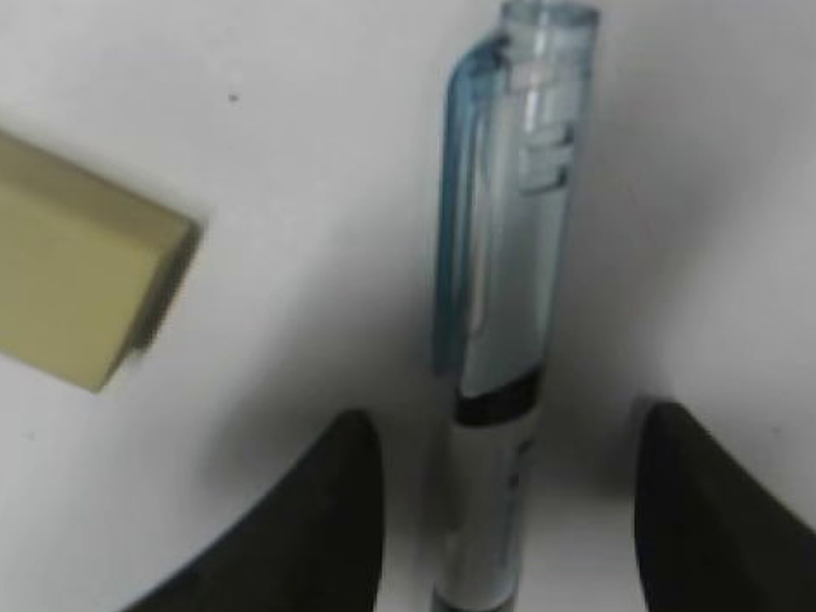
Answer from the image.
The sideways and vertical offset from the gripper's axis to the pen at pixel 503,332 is 1 millimetre left and 30 millimetres up.
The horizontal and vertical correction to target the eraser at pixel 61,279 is 48 millimetres left and 38 millimetres up.
